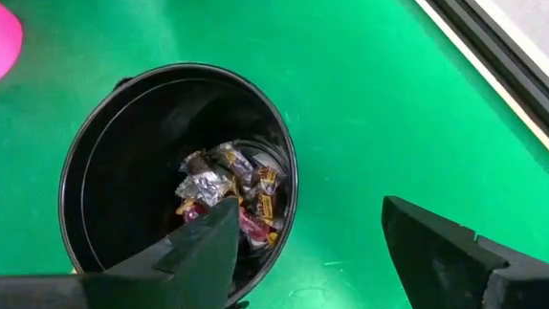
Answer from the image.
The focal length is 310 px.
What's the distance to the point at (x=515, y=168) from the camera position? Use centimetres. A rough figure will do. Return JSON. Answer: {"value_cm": 24}
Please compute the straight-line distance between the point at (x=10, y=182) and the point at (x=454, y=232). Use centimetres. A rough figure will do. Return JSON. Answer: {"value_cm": 43}
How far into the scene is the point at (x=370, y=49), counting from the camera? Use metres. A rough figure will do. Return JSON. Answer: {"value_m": 0.29}
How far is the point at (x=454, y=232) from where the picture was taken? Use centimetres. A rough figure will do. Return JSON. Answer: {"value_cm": 7}
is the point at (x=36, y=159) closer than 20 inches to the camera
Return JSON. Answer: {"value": true}
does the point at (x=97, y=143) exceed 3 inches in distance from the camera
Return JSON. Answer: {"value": true}
